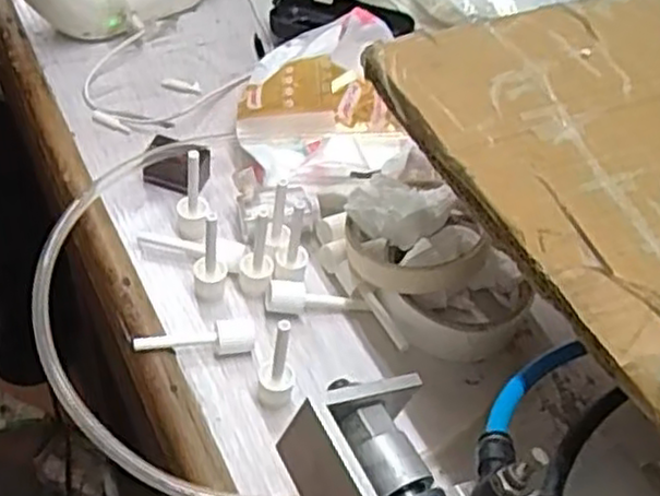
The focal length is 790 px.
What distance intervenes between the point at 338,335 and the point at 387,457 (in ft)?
0.462

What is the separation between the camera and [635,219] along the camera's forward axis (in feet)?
1.112

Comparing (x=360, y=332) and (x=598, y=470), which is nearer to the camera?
(x=598, y=470)

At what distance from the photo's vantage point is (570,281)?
1.023 ft

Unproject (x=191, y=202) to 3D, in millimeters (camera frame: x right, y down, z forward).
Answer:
(-85, -28, 478)

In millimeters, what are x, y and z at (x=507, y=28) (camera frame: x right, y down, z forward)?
(94, -116, 425)

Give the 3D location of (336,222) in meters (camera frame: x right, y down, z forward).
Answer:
(0.004, -0.016, 0.490)

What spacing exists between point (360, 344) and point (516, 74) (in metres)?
0.170

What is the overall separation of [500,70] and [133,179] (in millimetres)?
240

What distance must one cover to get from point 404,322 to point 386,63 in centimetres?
14.4

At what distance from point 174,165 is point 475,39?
0.650 feet

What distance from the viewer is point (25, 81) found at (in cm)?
55.3

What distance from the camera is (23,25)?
599mm

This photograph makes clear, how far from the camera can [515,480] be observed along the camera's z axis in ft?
0.939

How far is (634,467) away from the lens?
14.19 inches

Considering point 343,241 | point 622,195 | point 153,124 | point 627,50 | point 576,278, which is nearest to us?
point 576,278

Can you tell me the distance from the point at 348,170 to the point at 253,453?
0.603 feet

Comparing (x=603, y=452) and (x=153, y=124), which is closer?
(x=603, y=452)

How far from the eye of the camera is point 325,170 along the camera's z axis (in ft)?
1.615

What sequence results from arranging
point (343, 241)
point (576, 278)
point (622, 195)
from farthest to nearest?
point (343, 241) > point (622, 195) > point (576, 278)

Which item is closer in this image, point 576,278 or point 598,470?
point 576,278

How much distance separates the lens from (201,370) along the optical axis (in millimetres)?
429

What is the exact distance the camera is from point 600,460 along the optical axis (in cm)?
35.8
